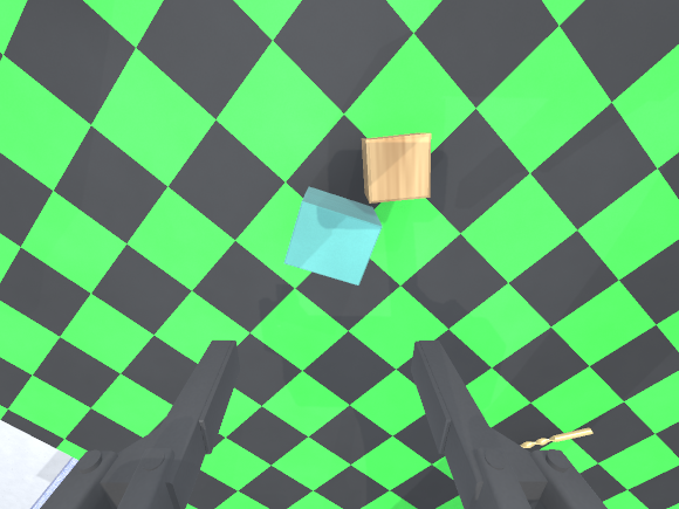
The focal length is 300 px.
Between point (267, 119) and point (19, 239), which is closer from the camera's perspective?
point (267, 119)

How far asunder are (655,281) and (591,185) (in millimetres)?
84

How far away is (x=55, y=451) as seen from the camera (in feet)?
4.468

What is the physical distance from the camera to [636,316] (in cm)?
21.2

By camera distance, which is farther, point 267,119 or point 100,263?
point 100,263

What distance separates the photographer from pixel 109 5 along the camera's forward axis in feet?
0.466

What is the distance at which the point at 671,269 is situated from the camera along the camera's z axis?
19.9 centimetres

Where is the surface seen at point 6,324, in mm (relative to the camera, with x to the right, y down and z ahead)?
(-237, 50, 209)

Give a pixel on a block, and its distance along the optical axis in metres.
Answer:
[333,236], 0.144 metres

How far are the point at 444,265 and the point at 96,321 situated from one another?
0.241 meters

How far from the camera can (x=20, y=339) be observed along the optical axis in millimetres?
214

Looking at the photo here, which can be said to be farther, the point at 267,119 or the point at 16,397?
the point at 16,397

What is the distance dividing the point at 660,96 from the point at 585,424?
0.234 metres

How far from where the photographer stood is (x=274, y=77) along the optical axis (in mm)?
155

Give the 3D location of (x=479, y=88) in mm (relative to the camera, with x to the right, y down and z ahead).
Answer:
(72, -86, 159)

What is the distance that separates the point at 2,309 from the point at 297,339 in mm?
206

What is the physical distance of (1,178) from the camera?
0.172m

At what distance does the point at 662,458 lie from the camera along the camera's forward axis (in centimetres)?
26.4
